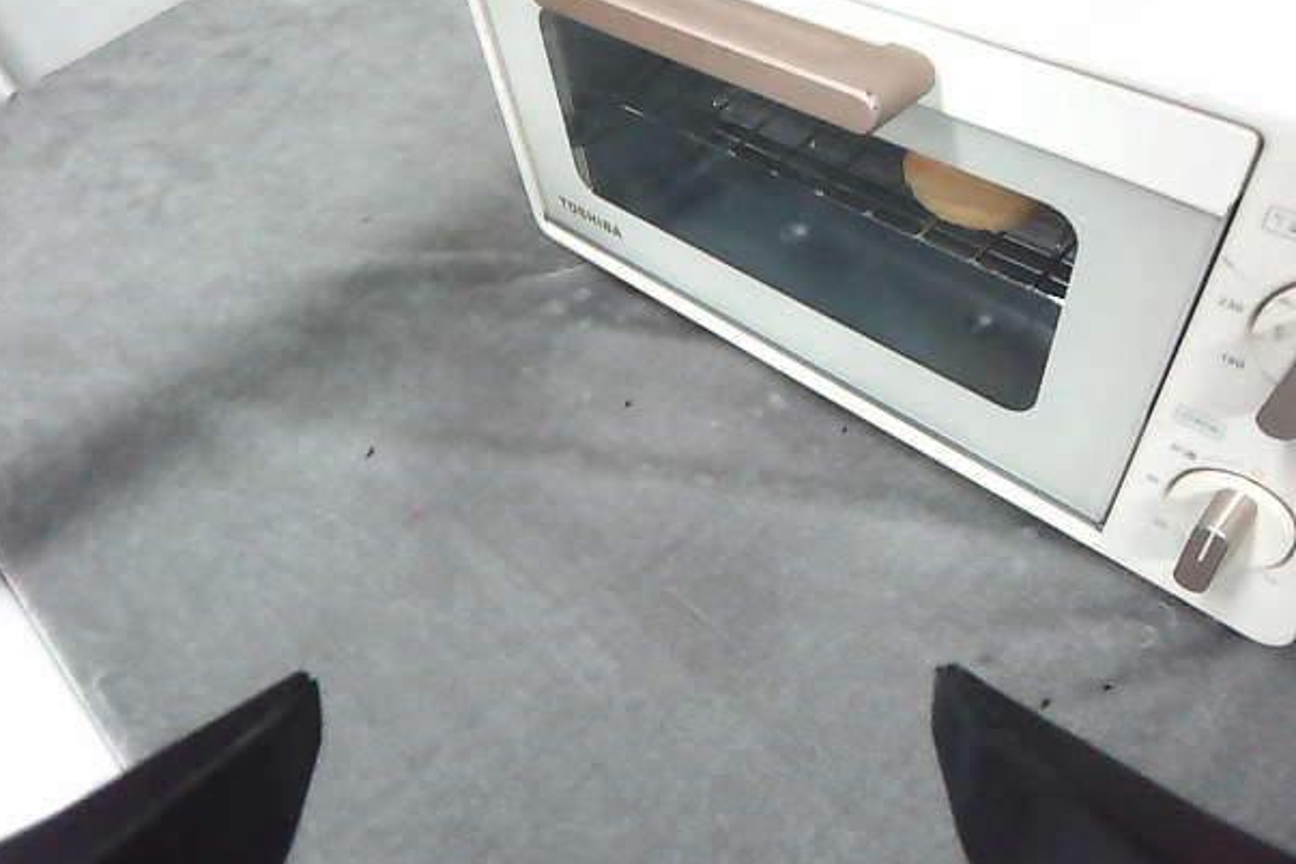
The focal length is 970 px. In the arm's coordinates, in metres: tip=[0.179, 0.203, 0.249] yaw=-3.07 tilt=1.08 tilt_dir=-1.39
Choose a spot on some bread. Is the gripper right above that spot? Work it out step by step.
Bread: at (940, 190)
Spot straight below the gripper: below the picture
Error right in the picture ≈ 0.086 m
Error up in the picture ≈ 0.215 m
Picture right, in the arm's axes = (cos(yaw), sin(yaw)) = (cos(-3.07), sin(-3.07)) = (-0.997, -0.072)
Picture up, in the arm's axes = (-sin(yaw), cos(yaw)) = (0.072, -0.997)
Move = error right · picture right + error up · picture up = 0.086 · (-0.997, -0.072) + 0.215 · (0.072, -0.997) = (-0.070, -0.221) m
Goal = tip + move = (0.179, 0.203) + (-0.070, -0.221) = (0.109, -0.018) m
Length of the move = √((-0.070)² + (-0.221)²) = 0.232 m
Lined up (within 0.02 m)? 0.232 ≥ 0.02, so no
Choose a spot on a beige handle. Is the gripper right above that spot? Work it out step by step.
Beige handle: at (850, 82)
Spot straight below the gripper: below the picture
Error right in the picture ≈ 0.053 m
Error up in the picture ≈ 0.182 m
Picture right, in the arm's axes = (cos(yaw), sin(yaw)) = (cos(-3.07), sin(-3.07)) = (-0.997, -0.072)
Picture up, in the arm's axes = (-sin(yaw), cos(yaw)) = (0.072, -0.997)
Move = error right · picture right + error up · picture up = 0.053 · (-0.997, -0.072) + 0.182 · (0.072, -0.997) = (-0.040, -0.185) m
Goal = tip + move = (0.179, 0.203) + (-0.040, -0.185) = (0.139, 0.018) m
Length of the move = √((-0.040)² + (-0.185)²) = 0.189 m
Lined up (within 0.02 m)? 0.189 ≥ 0.02, so no
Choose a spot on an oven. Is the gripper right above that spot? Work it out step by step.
Oven: at (1064, 379)
Spot straight below the gripper: below the picture
Error right in the picture ≈ 0.115 m
Error up in the picture ≈ 0.161 m
Picture right, in the arm's axes = (cos(yaw), sin(yaw)) = (cos(-3.07), sin(-3.07)) = (-0.997, -0.072)
Picture up, in the arm's axes = (-sin(yaw), cos(yaw)) = (0.072, -0.997)
Move = error right · picture right + error up · picture up = 0.115 · (-0.997, -0.072) + 0.161 · (0.072, -0.997) = (-0.103, -0.169) m
Goal = tip + move = (0.179, 0.203) + (-0.103, -0.169) = (0.076, 0.034) m
Length of the move = √((-0.103)² + (-0.169)²) = 0.198 m
Lined up (within 0.02 m)? 0.198 ≥ 0.02, so no
